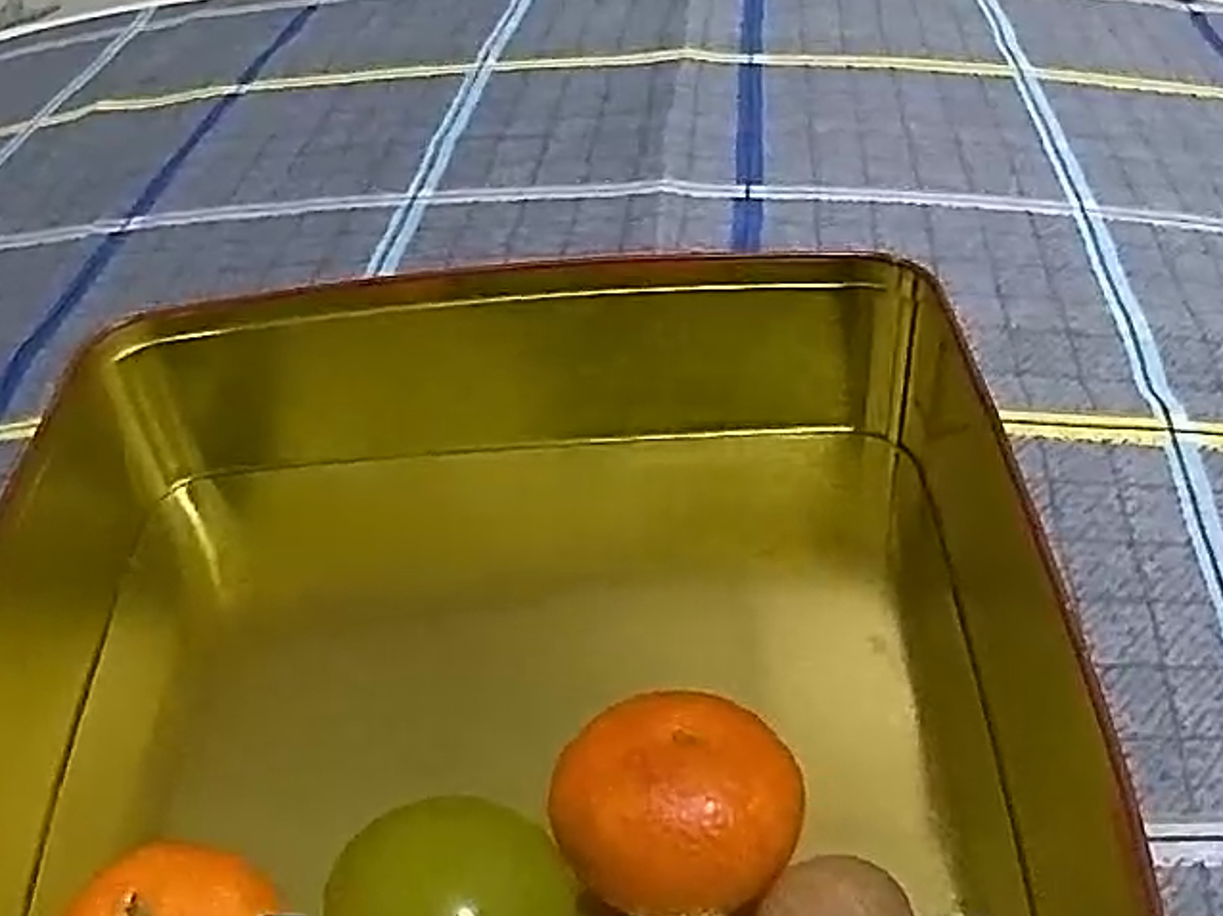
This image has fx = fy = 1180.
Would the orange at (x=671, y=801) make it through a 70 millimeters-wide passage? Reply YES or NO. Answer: YES.
